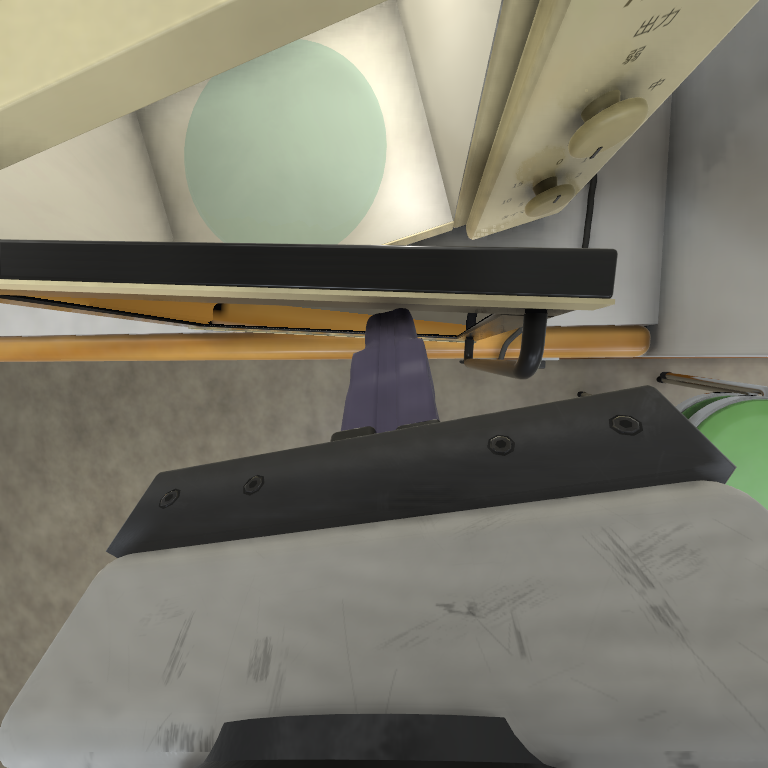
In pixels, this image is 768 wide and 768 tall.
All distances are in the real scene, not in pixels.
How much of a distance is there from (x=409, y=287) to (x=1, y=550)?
8.501ft

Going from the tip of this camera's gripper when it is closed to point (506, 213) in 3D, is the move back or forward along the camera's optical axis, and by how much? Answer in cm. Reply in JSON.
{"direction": "forward", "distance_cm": 17.5}

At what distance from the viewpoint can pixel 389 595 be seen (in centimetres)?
4.4

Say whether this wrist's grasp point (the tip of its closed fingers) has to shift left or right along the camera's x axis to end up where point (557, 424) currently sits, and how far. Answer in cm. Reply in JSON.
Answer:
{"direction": "right", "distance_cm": 2.8}

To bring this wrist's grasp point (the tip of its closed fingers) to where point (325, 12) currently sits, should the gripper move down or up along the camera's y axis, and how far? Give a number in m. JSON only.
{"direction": "up", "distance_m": 0.119}

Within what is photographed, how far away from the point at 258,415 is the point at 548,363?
1.20 m

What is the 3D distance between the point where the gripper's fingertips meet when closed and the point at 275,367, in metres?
1.29

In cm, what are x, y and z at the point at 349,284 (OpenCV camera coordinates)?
(-1.3, -3.6, 11.7)

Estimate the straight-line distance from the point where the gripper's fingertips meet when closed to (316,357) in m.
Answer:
0.32

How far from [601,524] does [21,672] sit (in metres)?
2.90

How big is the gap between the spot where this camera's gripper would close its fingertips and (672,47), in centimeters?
20.5

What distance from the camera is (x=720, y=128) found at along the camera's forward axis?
308mm

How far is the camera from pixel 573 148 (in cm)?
19.7

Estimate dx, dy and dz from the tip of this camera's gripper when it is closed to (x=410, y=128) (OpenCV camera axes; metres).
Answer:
(0.026, -0.263, 0.212)

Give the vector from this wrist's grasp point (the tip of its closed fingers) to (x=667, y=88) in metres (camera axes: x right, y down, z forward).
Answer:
(0.169, -0.155, 0.045)

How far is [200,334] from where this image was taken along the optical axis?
46.8 centimetres

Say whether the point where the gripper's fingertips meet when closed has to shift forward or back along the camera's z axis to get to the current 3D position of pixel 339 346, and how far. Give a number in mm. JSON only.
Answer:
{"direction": "forward", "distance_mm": 288}

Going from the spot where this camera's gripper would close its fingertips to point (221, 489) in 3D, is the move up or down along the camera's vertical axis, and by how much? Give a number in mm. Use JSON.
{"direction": "down", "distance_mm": 48}

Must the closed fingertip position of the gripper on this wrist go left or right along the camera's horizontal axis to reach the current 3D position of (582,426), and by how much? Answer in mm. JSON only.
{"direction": "right", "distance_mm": 31}

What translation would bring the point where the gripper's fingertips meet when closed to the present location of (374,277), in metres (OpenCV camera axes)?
(-0.008, -0.013, -0.035)
